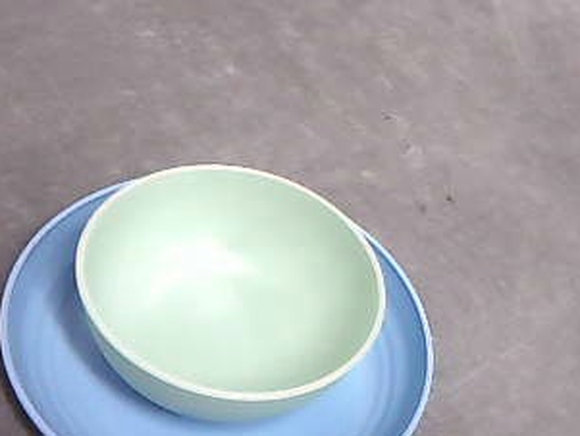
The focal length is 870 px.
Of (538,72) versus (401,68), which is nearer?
(401,68)

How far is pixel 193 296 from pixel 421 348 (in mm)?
119

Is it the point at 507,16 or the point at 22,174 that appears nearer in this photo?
the point at 22,174

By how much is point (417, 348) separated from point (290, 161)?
6.34 inches

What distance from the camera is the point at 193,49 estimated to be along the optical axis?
611 millimetres

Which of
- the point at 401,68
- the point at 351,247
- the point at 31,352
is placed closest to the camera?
the point at 31,352

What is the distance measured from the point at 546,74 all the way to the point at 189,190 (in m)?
0.38

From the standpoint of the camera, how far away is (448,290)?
0.50m

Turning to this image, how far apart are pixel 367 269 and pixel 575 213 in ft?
0.70

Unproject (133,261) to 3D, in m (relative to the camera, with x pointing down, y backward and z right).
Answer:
(0.021, -0.437, -0.074)

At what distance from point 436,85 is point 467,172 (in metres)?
0.10

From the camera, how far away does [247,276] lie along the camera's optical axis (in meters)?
0.46

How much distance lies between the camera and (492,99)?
657mm

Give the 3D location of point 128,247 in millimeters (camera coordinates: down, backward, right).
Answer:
(15, -432, -76)

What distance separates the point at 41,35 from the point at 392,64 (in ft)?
0.79

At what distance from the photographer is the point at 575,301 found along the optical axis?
1.702 ft

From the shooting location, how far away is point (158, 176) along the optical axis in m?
0.44

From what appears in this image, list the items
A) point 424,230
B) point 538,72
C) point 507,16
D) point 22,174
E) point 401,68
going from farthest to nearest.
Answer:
point 507,16
point 538,72
point 401,68
point 424,230
point 22,174

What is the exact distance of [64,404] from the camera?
0.40 m

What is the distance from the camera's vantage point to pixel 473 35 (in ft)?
2.35

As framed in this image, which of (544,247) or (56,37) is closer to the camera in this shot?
(544,247)

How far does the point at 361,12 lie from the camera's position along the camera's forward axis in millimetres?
697

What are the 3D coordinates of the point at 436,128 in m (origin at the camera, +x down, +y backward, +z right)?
(-0.064, -0.613, 0.103)
